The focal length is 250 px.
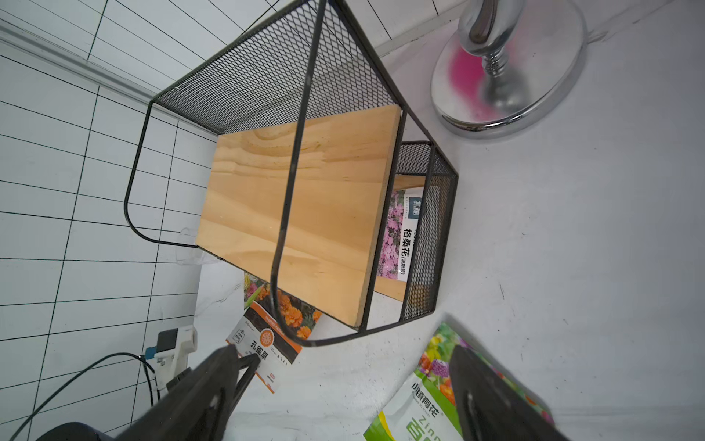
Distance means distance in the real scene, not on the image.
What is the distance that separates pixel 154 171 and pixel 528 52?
81.6 cm

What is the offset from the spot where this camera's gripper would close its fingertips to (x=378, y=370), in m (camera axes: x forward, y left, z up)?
(0.235, -0.044, -0.136)

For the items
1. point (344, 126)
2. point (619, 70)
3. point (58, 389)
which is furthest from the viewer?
point (58, 389)

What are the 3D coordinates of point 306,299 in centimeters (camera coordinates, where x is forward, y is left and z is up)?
(19.9, 3.1, -5.9)

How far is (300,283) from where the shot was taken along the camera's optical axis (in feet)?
0.674

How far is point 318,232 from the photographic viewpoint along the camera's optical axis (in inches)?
7.91

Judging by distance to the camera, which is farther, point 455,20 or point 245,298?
point 245,298

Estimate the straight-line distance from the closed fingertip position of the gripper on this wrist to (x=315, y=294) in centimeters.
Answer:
10.2

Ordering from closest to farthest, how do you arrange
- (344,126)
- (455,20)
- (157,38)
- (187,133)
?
(344,126)
(455,20)
(157,38)
(187,133)

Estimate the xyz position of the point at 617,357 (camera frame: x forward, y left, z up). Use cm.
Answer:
(20.3, -22.5, -10.5)

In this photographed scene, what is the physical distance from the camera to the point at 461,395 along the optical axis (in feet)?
0.290

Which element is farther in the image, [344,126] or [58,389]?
[58,389]

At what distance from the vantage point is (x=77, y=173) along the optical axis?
21.60 inches

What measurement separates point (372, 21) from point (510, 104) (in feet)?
0.842

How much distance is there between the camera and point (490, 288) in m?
0.265

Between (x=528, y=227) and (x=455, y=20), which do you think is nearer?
(x=528, y=227)

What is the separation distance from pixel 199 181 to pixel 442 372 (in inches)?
30.93

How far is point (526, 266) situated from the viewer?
0.814ft

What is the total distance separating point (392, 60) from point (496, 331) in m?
0.376

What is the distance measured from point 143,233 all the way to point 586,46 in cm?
88.3

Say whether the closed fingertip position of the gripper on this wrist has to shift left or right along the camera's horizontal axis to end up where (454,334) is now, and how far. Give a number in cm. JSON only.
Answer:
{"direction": "right", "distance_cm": 11.9}

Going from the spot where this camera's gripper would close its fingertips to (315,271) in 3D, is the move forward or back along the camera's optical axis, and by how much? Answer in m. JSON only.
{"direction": "forward", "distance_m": 0.103}

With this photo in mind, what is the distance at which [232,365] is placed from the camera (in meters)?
0.092

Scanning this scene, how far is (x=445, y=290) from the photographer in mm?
293

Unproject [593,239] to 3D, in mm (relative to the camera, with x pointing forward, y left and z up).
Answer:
(221, -224, -15)

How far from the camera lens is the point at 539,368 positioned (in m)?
0.231

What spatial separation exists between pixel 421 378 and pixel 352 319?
18.1cm
